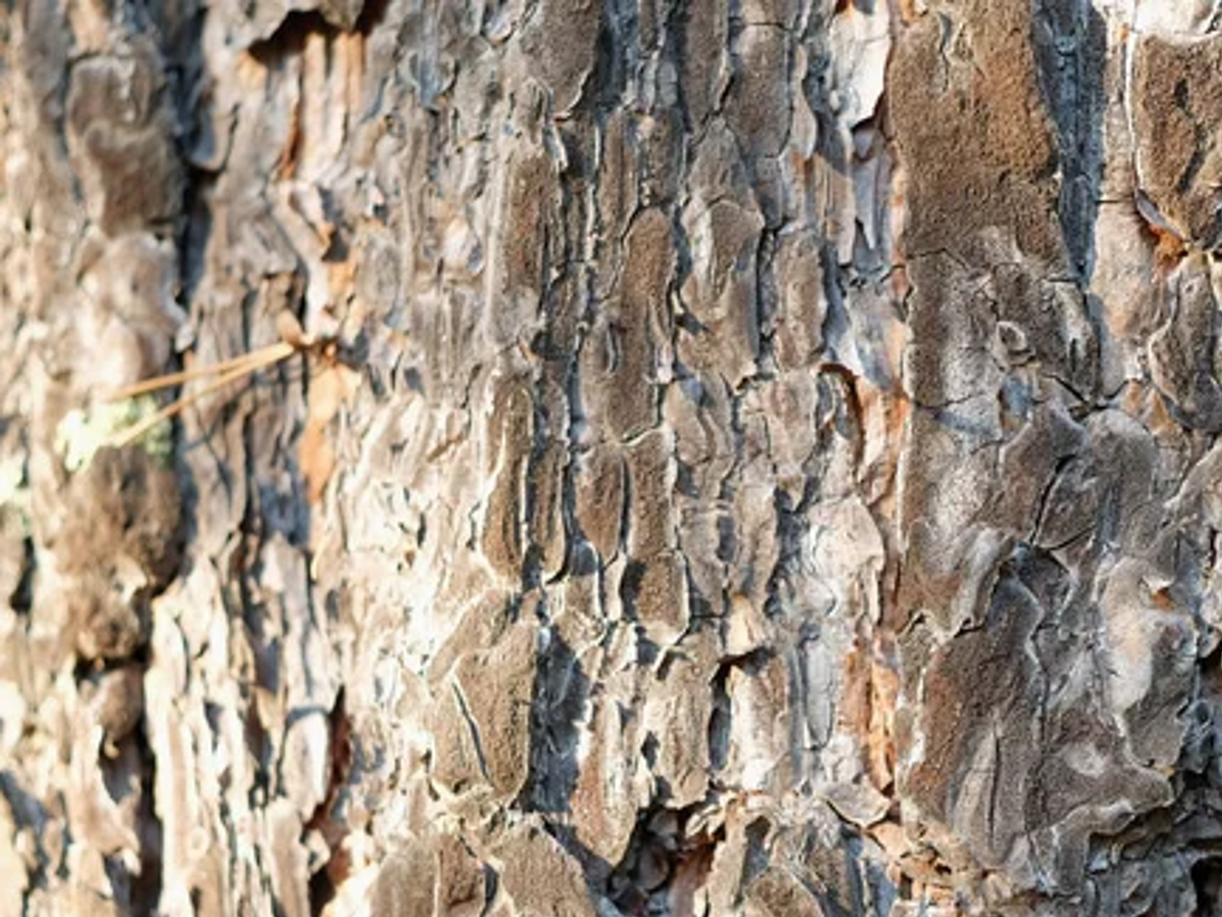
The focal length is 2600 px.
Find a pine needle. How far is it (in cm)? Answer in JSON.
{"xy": [198, 393], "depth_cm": 59.8}
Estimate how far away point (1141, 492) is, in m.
0.534
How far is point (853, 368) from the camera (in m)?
0.539
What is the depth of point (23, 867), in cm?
61.1
